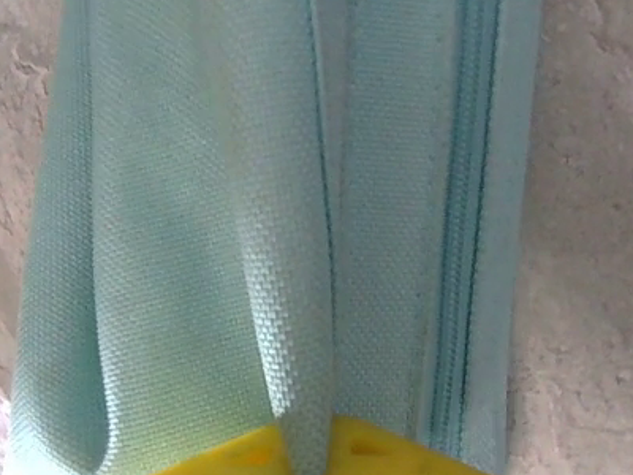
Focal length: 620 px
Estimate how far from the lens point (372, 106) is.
4.0 inches

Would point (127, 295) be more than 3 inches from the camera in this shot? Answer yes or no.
yes

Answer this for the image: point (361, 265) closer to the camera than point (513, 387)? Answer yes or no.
yes

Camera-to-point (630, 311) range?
4.6 inches

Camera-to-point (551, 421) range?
4.9 inches

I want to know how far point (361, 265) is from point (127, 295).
1.5 inches

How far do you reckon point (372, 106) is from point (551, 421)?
2.9 inches

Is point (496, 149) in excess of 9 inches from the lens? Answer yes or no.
no

